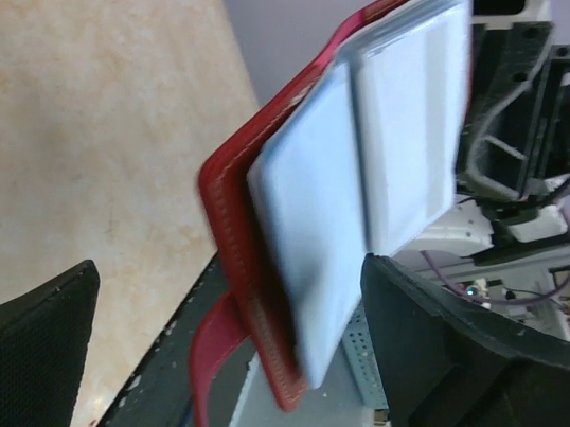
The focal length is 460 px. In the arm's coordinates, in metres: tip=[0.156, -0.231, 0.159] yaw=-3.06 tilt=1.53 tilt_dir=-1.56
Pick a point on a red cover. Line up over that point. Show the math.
Red cover: at (252, 313)
Going straight down, the gripper lands at: (236, 267)
Gap right in the picture ≈ -0.006 m (measured parallel to the ground, though from here the point appears right of the landing spot)
Gap up in the picture ≈ -0.020 m
Picture right, in the arm's axes = (cos(yaw), sin(yaw)) = (cos(-3.06), sin(-3.06)) = (-0.997, -0.082)
Picture up, in the arm's axes = (-sin(yaw), cos(yaw)) = (0.082, -0.997)
Move = gap right * picture right + gap up * picture up = -0.006 * (-0.997, -0.082) + (-0.020) * (0.082, -0.997) = (0.004, 0.020) m
New position = tip + move = (0.156, -0.231) + (0.004, 0.020) = (0.160, -0.211) m
Distance to move = sqrt(0.004^2 + 0.020^2) = 0.02040 m
Lined up before moving (within 0.02 m)? 0.02040 >= 0.02, so no
